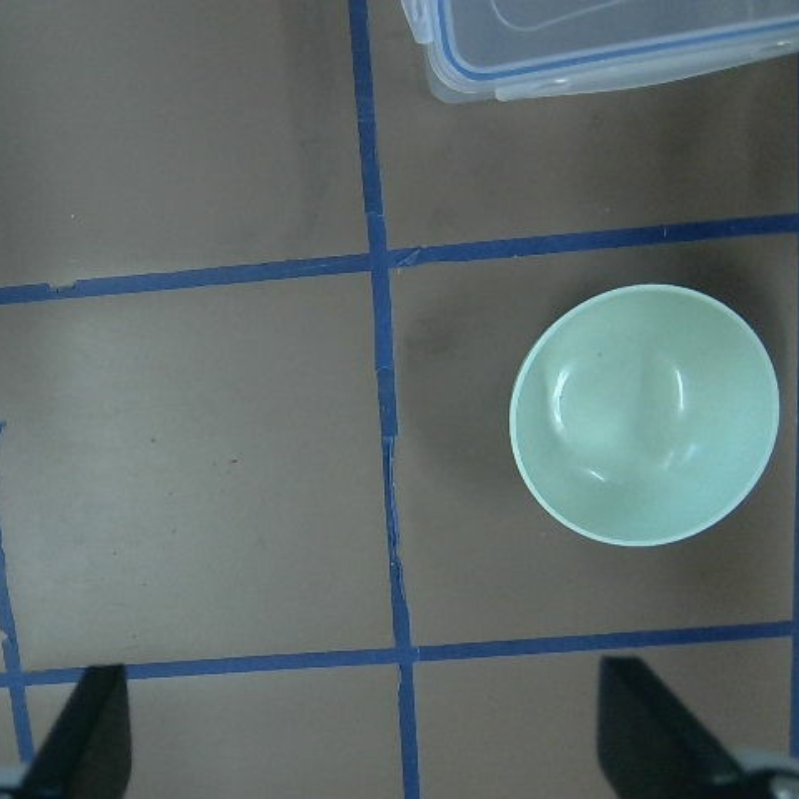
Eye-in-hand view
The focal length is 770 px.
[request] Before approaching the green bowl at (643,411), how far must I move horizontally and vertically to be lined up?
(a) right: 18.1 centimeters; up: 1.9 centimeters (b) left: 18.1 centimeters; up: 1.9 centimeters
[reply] a
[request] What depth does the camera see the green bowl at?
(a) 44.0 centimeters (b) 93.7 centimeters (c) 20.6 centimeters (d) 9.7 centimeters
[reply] a
